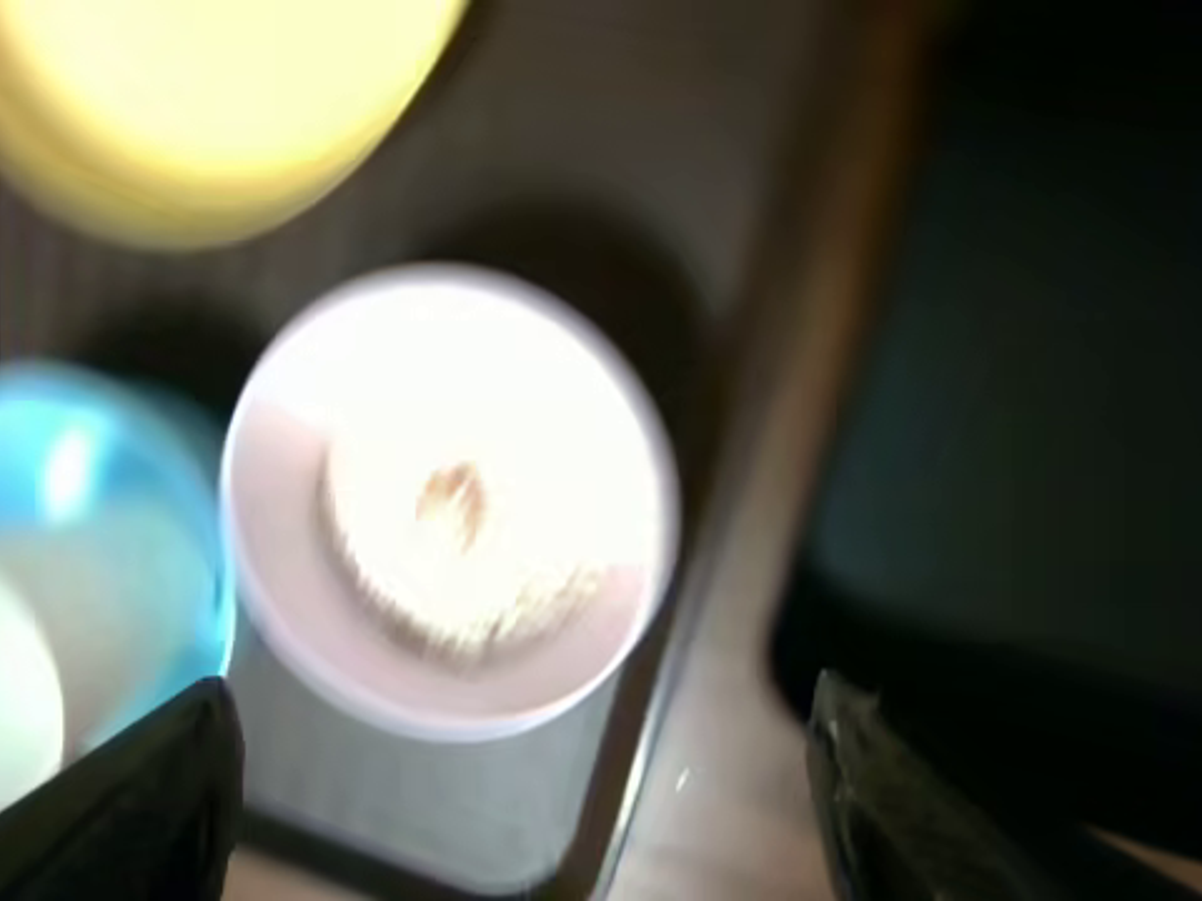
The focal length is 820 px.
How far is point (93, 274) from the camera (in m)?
0.274
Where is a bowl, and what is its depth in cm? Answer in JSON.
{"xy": [434, 334], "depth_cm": 23.7}
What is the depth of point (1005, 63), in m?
0.197
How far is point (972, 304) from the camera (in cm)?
21.0
